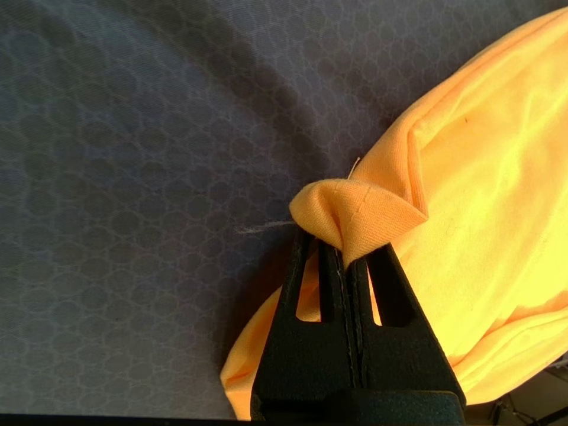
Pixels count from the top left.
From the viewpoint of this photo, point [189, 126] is 10.6 cm away.
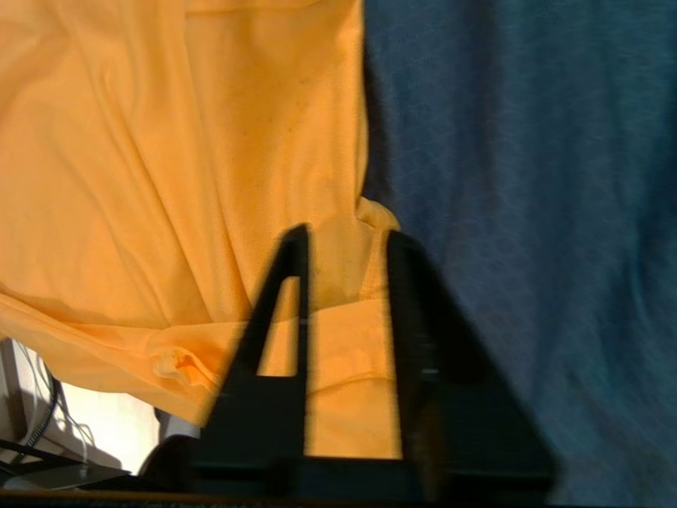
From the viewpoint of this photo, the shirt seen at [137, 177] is 23.1 cm away.
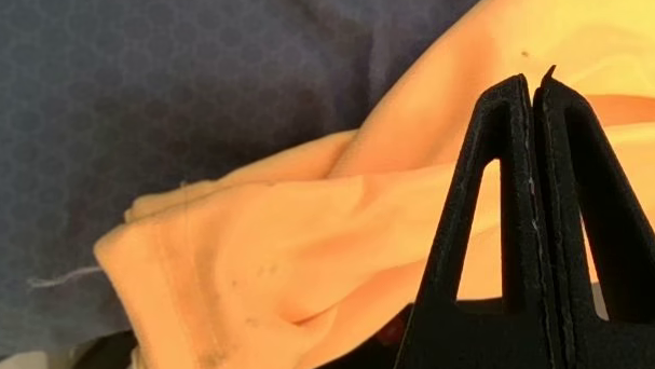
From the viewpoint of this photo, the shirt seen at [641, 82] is 26.6 cm away.
